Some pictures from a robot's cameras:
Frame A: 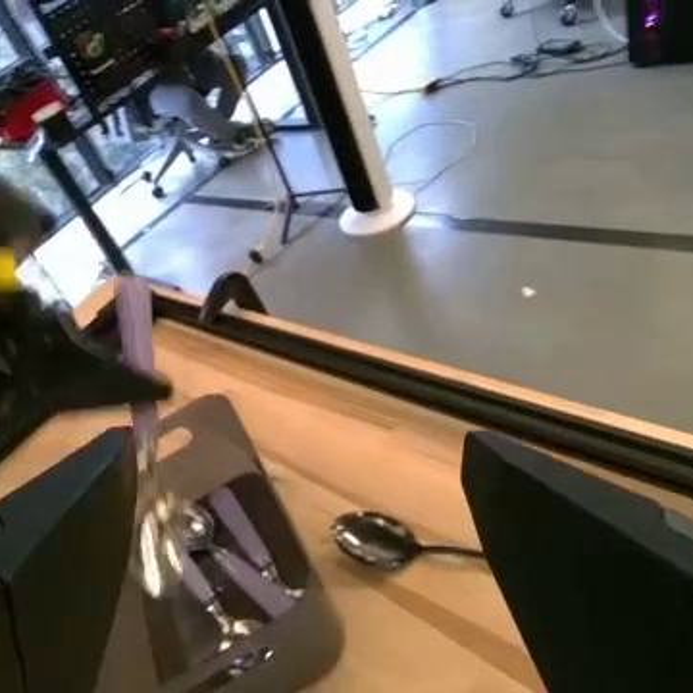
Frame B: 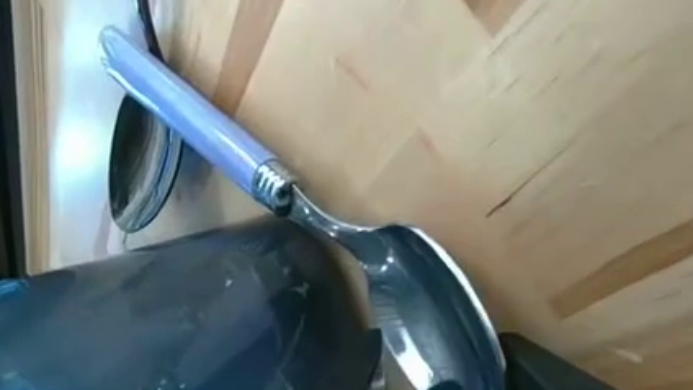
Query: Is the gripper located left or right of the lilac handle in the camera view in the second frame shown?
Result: Right
